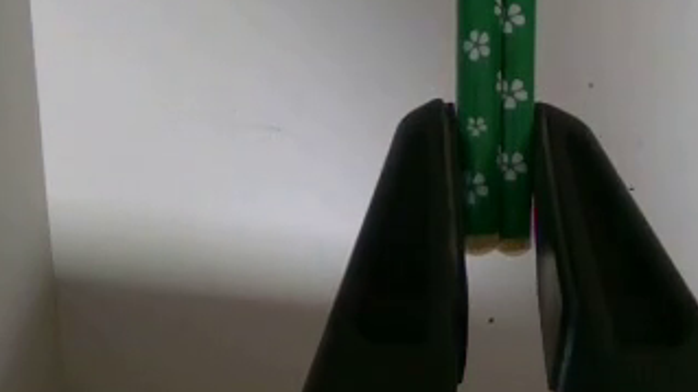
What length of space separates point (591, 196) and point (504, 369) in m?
0.146

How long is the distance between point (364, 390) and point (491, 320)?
6.16 inches

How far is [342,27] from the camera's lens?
0.187m

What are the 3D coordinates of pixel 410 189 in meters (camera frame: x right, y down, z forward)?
(0.009, -0.001, 0.105)

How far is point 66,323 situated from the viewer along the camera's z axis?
24.9 centimetres

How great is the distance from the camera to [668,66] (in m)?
0.182

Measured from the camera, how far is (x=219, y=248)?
22.7 cm

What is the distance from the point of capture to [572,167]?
105mm

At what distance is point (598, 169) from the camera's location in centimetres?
10.3

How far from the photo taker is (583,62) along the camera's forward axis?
0.184 metres

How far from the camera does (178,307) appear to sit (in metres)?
0.241

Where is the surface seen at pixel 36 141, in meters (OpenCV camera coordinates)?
(-0.088, -0.016, 0.214)

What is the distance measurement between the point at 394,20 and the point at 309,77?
2.8 centimetres

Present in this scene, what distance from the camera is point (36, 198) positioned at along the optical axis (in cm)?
21.9

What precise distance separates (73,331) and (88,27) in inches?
4.16

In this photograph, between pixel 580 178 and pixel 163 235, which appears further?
pixel 163 235

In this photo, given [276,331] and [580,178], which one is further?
[276,331]

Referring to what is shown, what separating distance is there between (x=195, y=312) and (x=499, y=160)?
0.151 metres

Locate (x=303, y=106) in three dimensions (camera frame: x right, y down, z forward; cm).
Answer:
(-1.2, -2.5, 20.0)

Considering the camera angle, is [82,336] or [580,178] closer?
[580,178]

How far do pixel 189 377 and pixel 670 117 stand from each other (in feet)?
0.579
